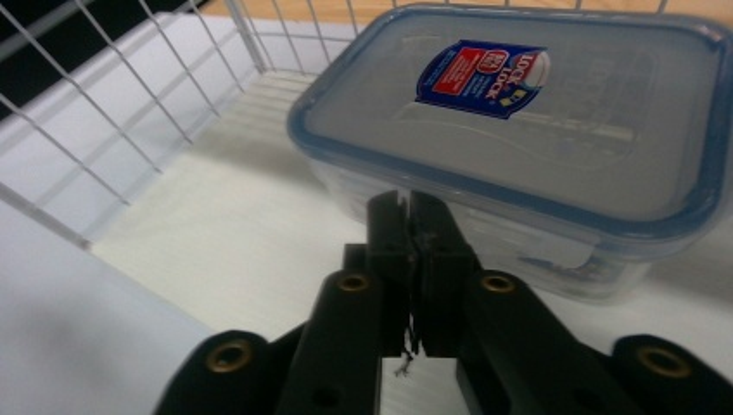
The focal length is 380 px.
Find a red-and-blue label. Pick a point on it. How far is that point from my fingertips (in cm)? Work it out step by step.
Where the fingertips would meet: at (395, 229), depth ≈ 11.2 cm
Red-and-blue label: at (484, 76), depth ≈ 12.0 cm
Ahead = object depth − fingertip depth = 12.0 − 11.2 = 0.8 cm
Right of the fingertips ≈ 2.9 cm
Down from the fingertips ≈ -4.8 cm
Straight-line distance = √(ahead² + right² + down²) = √(0.8² + 2.9² + (-4.8)²) = 5.7 cm
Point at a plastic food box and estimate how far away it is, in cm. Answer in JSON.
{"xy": [545, 116], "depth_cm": 10.4}
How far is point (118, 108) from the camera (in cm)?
30.7
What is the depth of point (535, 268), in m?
0.097
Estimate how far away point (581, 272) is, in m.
0.089
